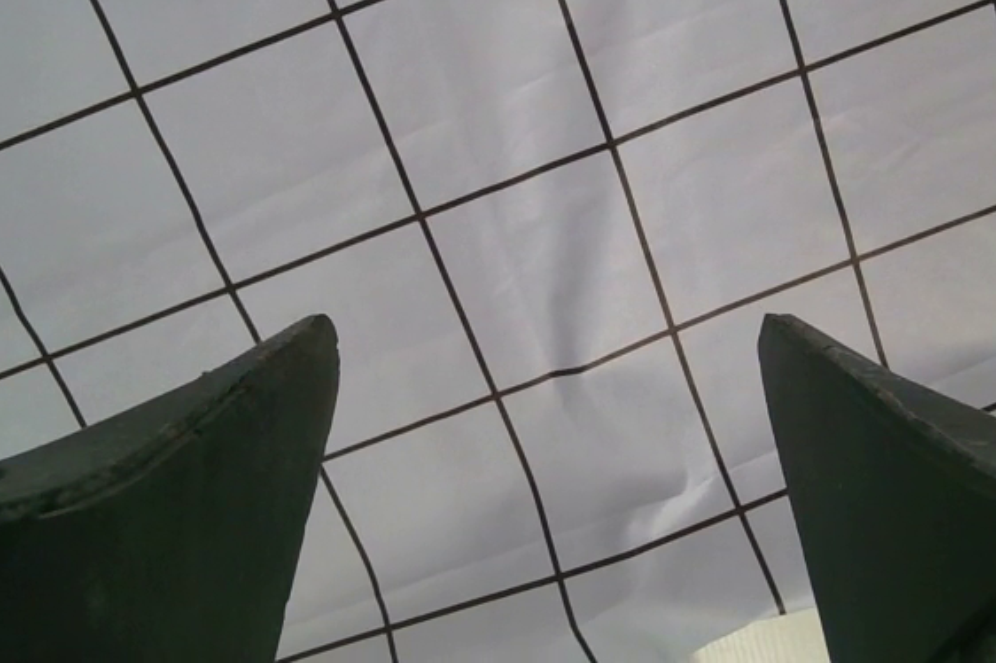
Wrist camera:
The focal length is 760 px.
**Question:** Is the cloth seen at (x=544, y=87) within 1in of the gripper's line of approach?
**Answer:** Nope.

